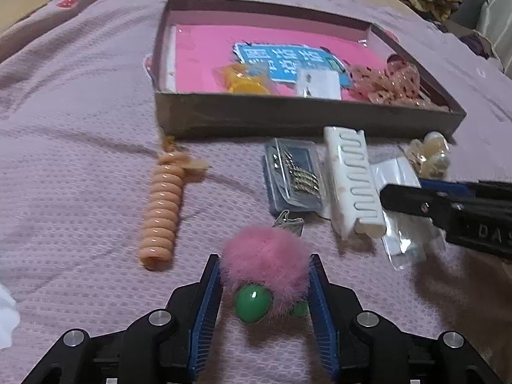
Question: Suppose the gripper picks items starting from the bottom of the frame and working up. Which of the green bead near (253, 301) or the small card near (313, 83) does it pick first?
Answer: The green bead.

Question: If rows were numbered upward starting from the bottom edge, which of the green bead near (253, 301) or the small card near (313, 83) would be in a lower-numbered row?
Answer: The green bead.

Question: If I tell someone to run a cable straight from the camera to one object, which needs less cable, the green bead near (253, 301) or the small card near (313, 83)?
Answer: The green bead.

